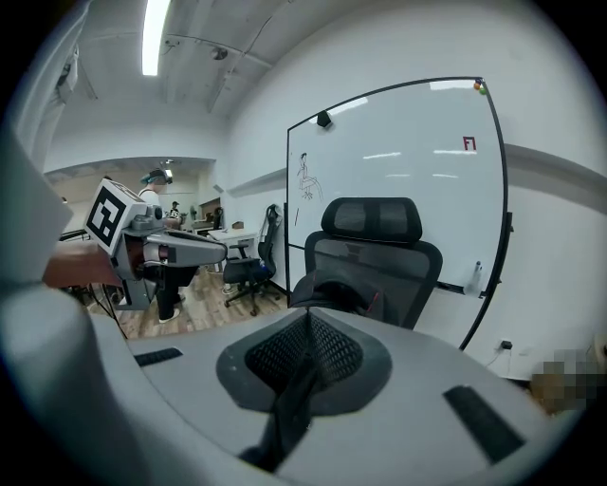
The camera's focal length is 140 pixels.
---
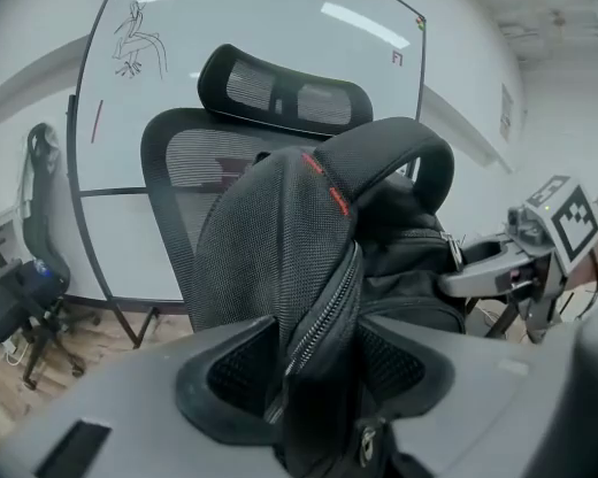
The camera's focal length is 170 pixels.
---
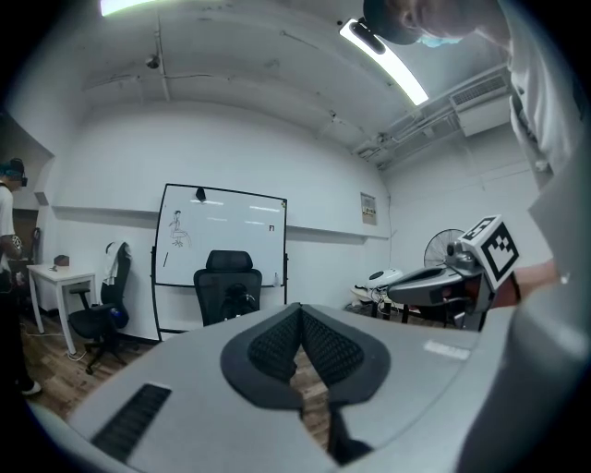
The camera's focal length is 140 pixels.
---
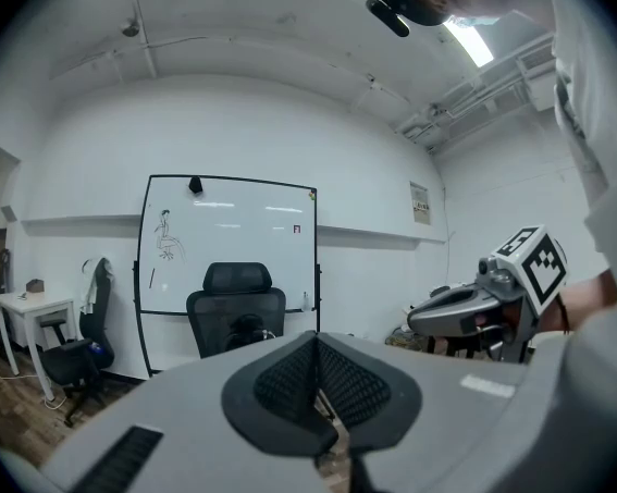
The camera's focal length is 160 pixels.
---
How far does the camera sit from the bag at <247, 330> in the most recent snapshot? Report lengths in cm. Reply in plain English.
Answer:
The bag at <247, 330> in the most recent snapshot sits about 59 centimeters away.
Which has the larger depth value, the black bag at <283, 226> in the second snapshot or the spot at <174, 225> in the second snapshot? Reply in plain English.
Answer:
The spot at <174, 225> in the second snapshot.
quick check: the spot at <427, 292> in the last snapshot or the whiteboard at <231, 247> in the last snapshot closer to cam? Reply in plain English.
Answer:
The whiteboard at <231, 247> in the last snapshot, it seems.
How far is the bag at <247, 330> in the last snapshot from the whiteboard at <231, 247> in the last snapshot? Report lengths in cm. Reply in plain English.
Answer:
The distance is about 56 centimeters.
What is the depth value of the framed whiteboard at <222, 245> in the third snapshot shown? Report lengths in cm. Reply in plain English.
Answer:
Its depth is about 114 centimeters.
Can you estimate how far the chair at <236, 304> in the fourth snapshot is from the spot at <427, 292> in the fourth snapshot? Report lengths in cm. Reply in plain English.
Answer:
approx 235 centimeters
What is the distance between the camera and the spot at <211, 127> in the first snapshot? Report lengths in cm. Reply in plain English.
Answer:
The spot at <211, 127> in the first snapshot sits about 216 centimeters away.
